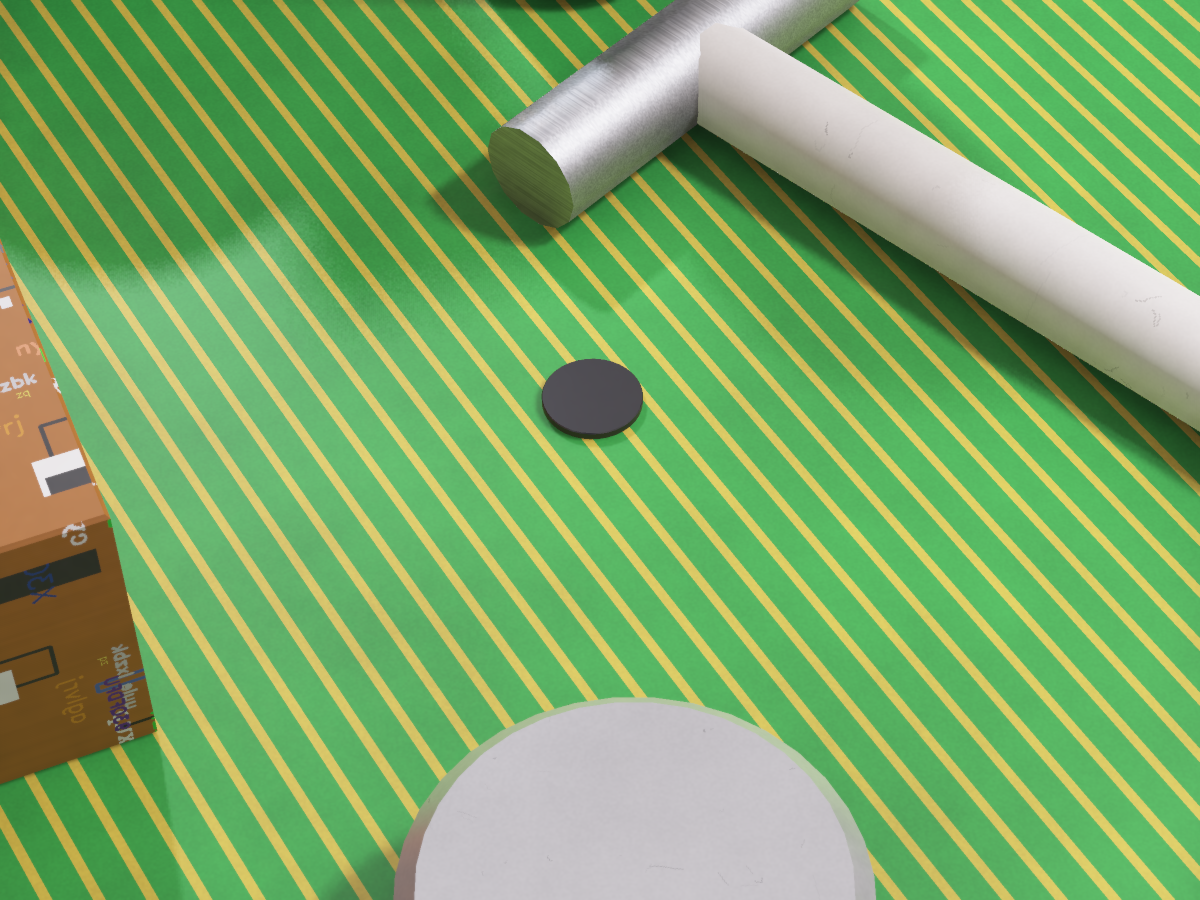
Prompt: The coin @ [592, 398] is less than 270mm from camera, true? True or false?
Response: False

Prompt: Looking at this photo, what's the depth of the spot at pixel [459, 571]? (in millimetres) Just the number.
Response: 573

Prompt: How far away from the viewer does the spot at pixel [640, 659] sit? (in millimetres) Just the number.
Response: 558

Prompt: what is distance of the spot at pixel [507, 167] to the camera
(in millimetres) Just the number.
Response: 634

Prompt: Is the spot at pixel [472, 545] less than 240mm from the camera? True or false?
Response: False

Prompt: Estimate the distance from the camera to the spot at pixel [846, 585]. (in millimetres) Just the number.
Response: 570

